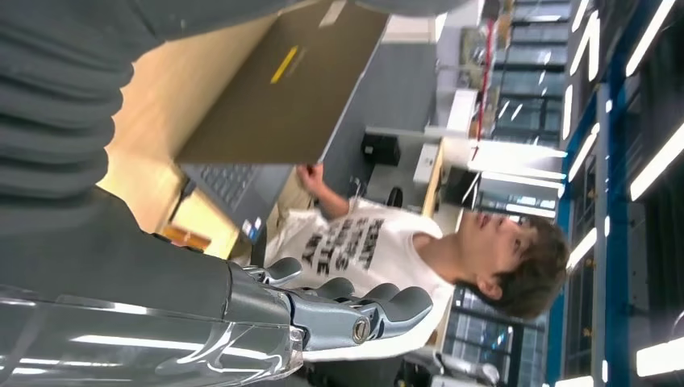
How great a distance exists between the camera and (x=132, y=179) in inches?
16.82

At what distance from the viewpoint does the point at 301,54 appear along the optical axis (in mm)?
472

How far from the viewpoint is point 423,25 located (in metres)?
0.711

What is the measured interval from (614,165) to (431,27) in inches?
167.00

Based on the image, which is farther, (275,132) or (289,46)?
(289,46)

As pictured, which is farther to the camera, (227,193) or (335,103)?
(227,193)

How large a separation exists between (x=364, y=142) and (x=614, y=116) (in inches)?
122.37

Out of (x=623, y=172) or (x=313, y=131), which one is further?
(x=623, y=172)

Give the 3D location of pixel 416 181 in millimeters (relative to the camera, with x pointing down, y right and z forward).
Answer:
(-141, 635, 2913)

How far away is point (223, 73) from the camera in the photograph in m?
0.519

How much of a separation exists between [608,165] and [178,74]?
466.8 cm

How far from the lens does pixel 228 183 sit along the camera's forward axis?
1.870 ft

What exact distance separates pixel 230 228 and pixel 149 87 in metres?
0.271

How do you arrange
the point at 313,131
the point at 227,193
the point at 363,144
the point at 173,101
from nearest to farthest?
the point at 313,131 < the point at 173,101 < the point at 227,193 < the point at 363,144

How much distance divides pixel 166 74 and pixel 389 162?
113.80 inches

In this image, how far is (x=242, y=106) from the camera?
1.521 feet

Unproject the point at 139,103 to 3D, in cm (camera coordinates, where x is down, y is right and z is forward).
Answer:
(-11.2, -24.0, 41.1)

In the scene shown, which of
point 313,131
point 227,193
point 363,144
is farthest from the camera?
point 363,144

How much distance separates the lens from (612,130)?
3.950 metres

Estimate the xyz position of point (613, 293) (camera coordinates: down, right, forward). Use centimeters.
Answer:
(95.4, 270.5, 341.2)

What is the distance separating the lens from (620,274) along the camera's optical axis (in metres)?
3.466

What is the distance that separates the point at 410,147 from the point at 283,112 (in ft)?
9.221

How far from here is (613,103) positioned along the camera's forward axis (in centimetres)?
409.7
